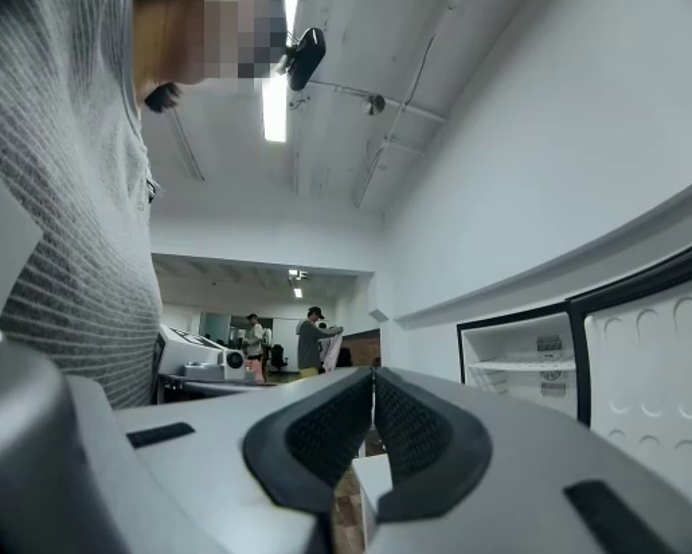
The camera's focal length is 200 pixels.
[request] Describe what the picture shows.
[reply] A grey and black gripper is in the foreground of a white-walled room, with a person in a grey striped top close by on the left, an open fridge-like compartment on the right and people standing in the background.
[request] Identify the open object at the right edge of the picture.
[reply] It looks like a small white fridge with its door open.
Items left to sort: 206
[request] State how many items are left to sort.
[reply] There are 206 items left to sort.
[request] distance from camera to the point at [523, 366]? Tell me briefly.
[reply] Roughly 0.38 metres from the viewpoint.
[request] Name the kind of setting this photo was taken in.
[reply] An indoor room with white walls
